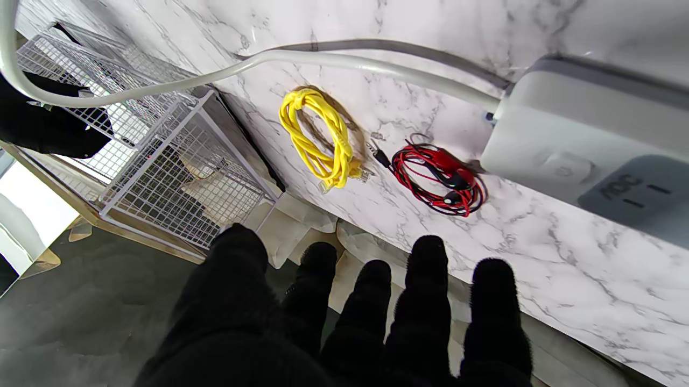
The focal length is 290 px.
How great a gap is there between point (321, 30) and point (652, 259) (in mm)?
244

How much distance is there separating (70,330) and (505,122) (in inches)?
43.83

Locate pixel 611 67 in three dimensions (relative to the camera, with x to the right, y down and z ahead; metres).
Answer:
(0.099, -0.050, 0.105)

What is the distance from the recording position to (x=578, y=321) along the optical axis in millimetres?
325

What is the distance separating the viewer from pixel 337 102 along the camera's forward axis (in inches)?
8.70

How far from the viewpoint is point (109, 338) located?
2.524ft

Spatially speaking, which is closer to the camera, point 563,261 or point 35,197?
point 563,261

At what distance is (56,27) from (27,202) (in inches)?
94.46

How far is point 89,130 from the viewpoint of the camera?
0.363 m

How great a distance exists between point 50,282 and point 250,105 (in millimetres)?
983

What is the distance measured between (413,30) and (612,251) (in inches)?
7.60

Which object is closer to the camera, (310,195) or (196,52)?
(196,52)

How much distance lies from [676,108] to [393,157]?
0.505ft

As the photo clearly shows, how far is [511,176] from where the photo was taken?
140 mm

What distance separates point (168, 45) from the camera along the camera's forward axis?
0.296 meters

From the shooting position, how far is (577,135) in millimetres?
105

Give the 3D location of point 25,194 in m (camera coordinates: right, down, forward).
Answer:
(-2.243, -0.079, 2.070)

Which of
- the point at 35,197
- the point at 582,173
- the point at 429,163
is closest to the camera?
the point at 582,173

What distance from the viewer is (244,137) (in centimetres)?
40.4

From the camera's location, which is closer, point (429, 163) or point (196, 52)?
point (429, 163)

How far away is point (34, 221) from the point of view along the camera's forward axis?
201.9cm

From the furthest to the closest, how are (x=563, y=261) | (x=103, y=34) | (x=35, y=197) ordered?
1. (x=35, y=197)
2. (x=103, y=34)
3. (x=563, y=261)

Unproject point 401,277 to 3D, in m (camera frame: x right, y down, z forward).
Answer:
(0.159, 0.182, 0.742)
